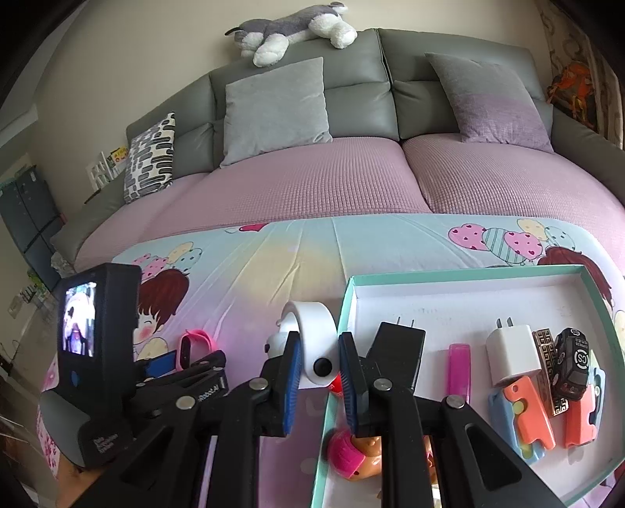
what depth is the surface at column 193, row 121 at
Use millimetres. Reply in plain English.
The range from the camera to the surface at column 193, row 121 is 871 millimetres.

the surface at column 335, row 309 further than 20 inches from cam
No.

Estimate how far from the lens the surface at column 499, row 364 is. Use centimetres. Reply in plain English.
The surface at column 499, row 364 sits 13.2 centimetres from the camera.

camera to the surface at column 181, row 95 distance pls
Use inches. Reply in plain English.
The distance between the lens and the surface at column 181, row 95 is 32.7 inches.

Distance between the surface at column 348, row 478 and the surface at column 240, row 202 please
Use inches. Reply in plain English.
Measured in 3D, the distance from the surface at column 348, row 478 to the surface at column 240, row 202 is 20.4 inches.

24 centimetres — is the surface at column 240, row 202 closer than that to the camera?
No.

